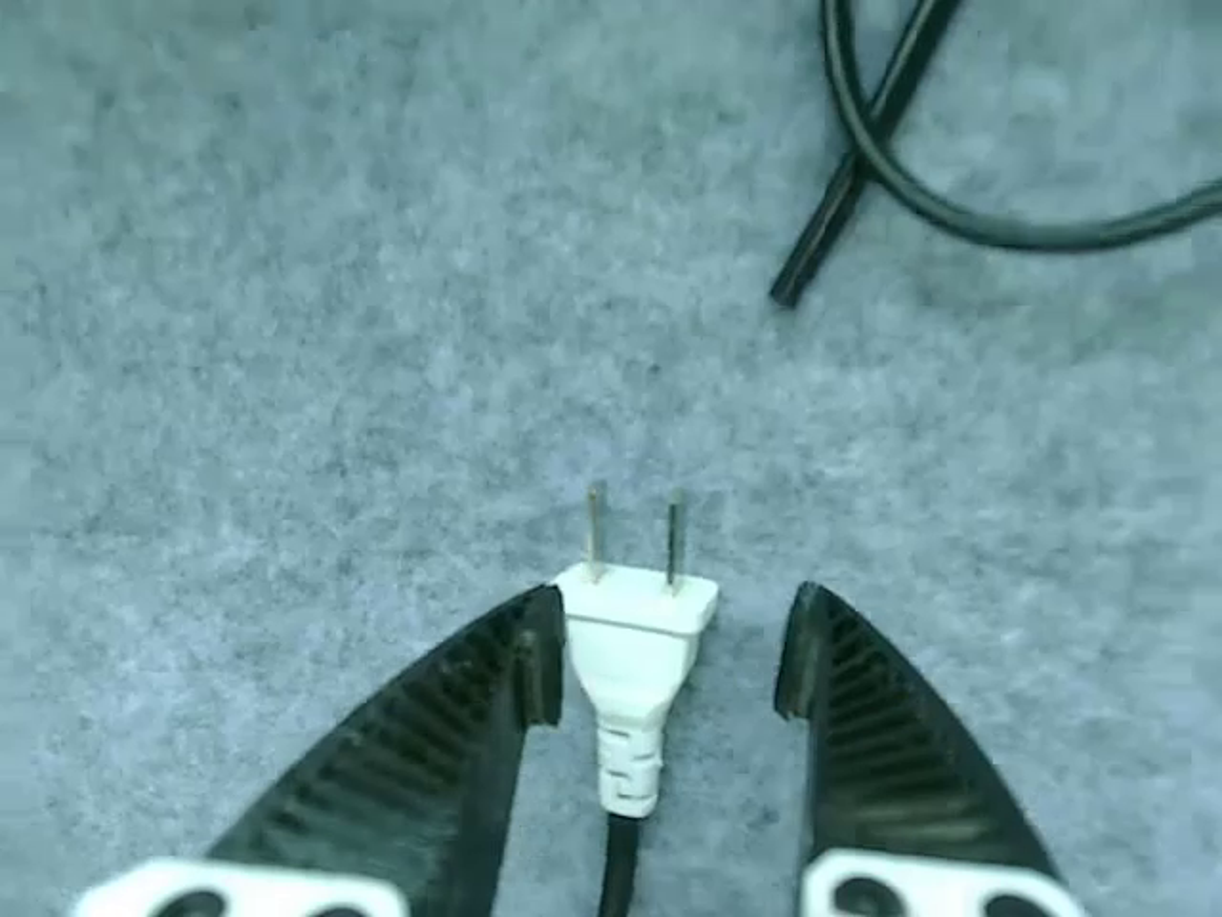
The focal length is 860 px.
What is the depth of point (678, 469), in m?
0.132
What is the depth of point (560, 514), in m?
0.139
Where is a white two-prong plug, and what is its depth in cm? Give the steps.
Pixel: (634, 619)
Edges: (567, 631), (690, 668)
Apparent size = √((690 - 567)² + (668 - 631)²) = 128 px
Physical size ≈ 1.9 cm
Depth = focal length × physical size / apparent size = 860 × 1.9 / 128 = 12.8 cm
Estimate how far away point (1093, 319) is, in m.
0.111
